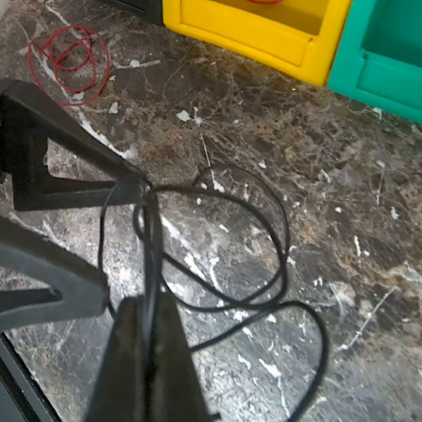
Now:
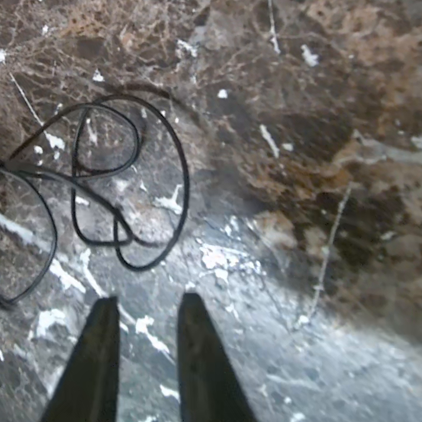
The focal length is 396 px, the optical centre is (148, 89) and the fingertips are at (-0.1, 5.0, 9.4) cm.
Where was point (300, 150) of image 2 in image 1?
[373, 258]
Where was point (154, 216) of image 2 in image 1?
[271, 257]
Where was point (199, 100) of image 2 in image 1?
[323, 206]
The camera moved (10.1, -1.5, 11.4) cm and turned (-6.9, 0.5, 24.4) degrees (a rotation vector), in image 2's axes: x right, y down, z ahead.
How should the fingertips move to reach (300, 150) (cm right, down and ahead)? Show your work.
Match in image 1: (373, 258)
Lens distortion: small, but non-square pixels can throw off triangulation
Estimated depth ≈ 12.3 cm
Right of the camera = (x - centre x) · depth / focal length = (300 - 148) · 12.3 / 396 = 4.7 cm
Down from the camera = (y - centre y) · depth / focal length = (150 - 89) · 12.3 / 396 = 1.9 cm
Offset = (right, down, depth) - fingertips = (4.7, 1.9, 12.3) - (-0.1, 5.0, 9.4) = (4.8, -3.1, 2.9) cm
Between the fingers? no
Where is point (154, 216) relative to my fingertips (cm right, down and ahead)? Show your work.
Match in image 1: (271, 257)
Lens distortion: small
Corrected for the turn = (271, 257) rotated by (6.9, -0.5, -24.4) degrees = (310, 143)
Parallax in x = 310 - 154 = 156 px
Pixels from centre = 310 - 148 = 162 px
Depth = (focal length · move right - pixels from centre · move ahead) / parallax = (396 · 10.1 - 162 · 11.4) / 156 = (3999.6 - 1846.8) / 156 = 2152.8 / 156 = 13.8 cm
Right of the camera ≈ 0.2 cm
Down from the camera ≈ 4.1 cm
Offset = (right, down, depth) - fingertips = (0.2, 4.1, 13.8) - (-0.1, 5.0, 9.4) = (0.3, -0.9, 4.4) cm
Between the fingers? no
